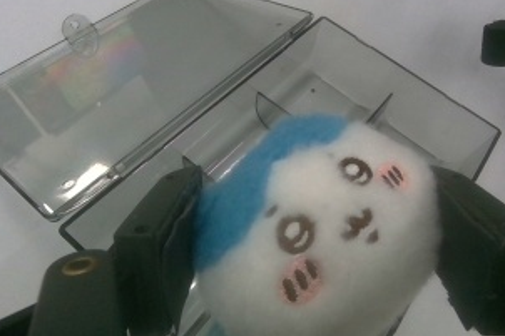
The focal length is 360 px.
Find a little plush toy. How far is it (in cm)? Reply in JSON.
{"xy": [316, 239], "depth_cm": 6.8}
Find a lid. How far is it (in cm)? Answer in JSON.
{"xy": [82, 111], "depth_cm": 21.4}
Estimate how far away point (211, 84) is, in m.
0.239
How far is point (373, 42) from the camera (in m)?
0.285
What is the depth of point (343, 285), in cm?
6.7
